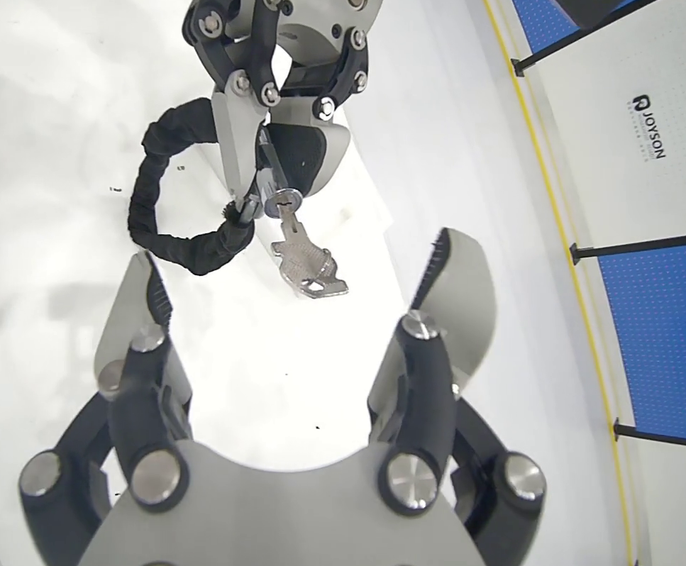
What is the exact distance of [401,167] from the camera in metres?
1.54

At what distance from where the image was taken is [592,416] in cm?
271.2

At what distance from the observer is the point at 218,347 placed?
41.9 centimetres

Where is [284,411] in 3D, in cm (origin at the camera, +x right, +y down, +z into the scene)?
(-8.3, 17.5, 47.4)

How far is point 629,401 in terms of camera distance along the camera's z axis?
3101mm

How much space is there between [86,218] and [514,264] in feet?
7.29

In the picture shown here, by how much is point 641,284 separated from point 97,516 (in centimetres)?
358.1

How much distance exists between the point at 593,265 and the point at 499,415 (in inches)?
67.92

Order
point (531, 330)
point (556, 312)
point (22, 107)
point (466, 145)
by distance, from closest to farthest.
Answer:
point (22, 107) < point (466, 145) < point (531, 330) < point (556, 312)

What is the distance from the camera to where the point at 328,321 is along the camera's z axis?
0.53m

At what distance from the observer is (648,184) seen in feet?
8.04

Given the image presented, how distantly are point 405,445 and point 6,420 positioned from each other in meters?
0.41

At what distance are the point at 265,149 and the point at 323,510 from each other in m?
0.15

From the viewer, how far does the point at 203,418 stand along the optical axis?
0.41 metres

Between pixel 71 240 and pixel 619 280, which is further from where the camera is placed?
pixel 619 280

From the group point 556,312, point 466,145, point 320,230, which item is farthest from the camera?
point 556,312

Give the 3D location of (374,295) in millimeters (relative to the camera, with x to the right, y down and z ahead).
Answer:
(48, 20, 587)

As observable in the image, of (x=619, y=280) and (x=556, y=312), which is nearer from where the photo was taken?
(x=556, y=312)

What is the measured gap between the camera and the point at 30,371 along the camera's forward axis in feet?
0.97

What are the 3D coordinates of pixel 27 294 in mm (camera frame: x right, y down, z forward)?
(-314, 15, 295)

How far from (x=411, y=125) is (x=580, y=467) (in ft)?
8.29

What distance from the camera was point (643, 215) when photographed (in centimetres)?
256.3

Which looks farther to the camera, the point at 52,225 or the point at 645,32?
the point at 645,32
